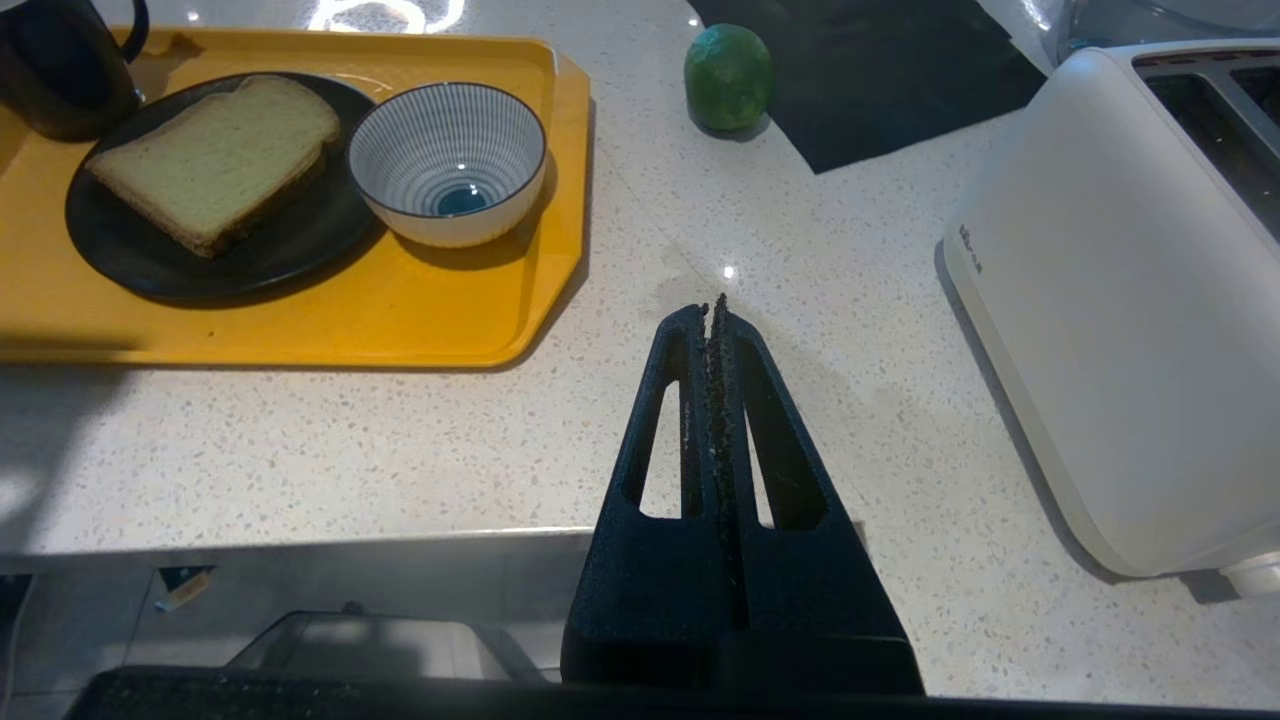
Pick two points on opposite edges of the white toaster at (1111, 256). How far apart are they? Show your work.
True size ≈ 24.2 cm
Opposite edges: (1111, 48), (1111, 569)
Size in pixels = 569 − 48 = 521 px
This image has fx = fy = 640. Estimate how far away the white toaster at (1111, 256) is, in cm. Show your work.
Depth = focal length × true size ÷ size in pixels = 640 × 24.2 ÷ 521 = 29.7 cm
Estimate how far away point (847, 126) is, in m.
0.492
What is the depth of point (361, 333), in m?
0.381
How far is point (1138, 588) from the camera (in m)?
0.330
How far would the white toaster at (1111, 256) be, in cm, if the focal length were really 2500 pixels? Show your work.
Depth = focal length × true size ÷ size in pixels = 2500 × 24.2 ÷ 521 = 116.1 cm
